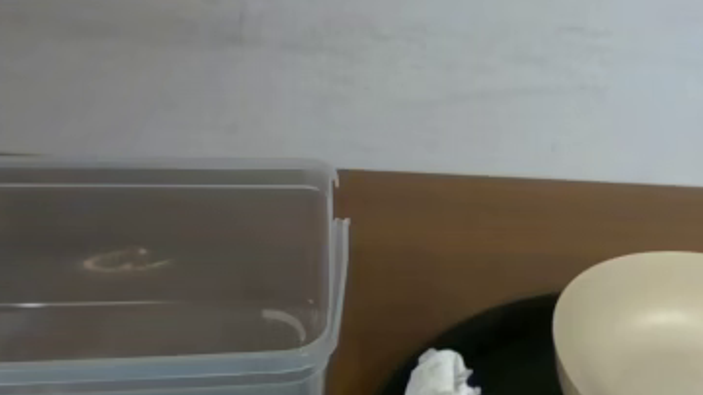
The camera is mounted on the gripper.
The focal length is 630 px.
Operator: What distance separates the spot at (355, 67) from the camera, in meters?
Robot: 0.599
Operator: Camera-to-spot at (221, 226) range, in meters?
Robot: 0.398
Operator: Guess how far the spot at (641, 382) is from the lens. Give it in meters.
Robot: 0.339
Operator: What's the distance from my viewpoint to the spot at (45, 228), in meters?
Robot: 0.398
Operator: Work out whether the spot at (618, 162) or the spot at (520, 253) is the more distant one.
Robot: spot at (618, 162)
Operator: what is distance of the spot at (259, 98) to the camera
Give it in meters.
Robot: 0.620
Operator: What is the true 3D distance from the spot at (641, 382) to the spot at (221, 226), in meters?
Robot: 0.266
